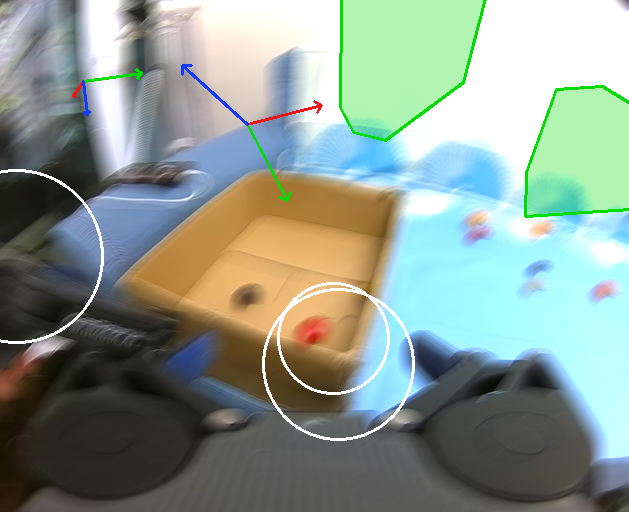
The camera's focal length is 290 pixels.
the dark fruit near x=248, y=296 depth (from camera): 39.6 cm
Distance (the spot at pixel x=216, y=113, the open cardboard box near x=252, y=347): 110.3 cm
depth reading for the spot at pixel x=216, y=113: 105.0 cm
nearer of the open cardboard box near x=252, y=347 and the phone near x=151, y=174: the open cardboard box
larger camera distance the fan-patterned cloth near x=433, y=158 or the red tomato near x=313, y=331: the fan-patterned cloth
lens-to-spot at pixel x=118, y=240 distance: 34.7 cm
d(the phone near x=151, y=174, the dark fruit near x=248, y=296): 28.3 cm
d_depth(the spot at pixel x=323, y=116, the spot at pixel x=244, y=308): 33.4 cm
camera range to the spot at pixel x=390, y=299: 45.2 cm
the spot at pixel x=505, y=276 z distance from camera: 47.8 cm
